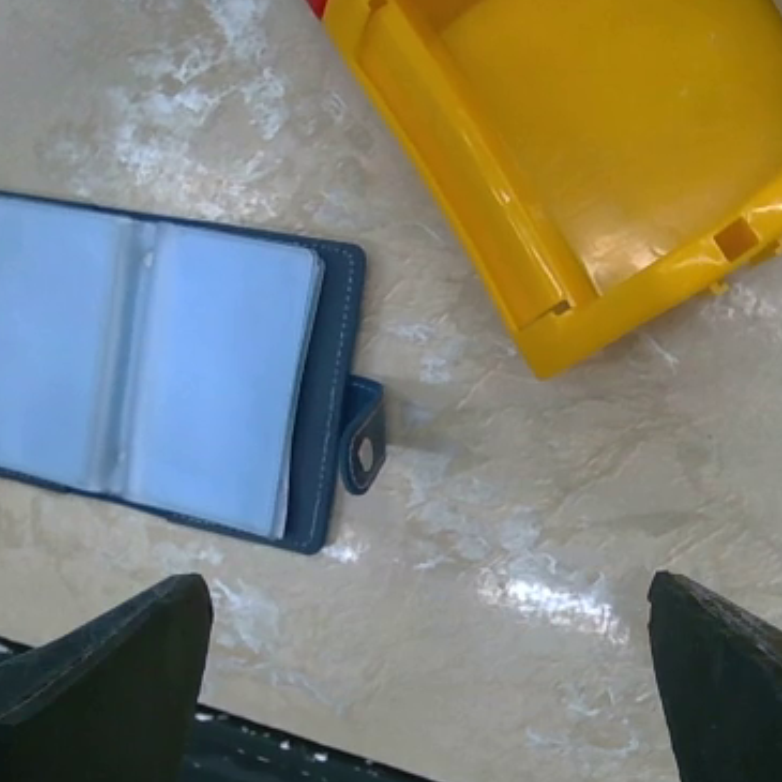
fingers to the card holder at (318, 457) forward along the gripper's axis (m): 0.11
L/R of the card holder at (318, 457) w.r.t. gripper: left
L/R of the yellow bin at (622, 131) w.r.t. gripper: right
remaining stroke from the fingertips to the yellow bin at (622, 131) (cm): 16
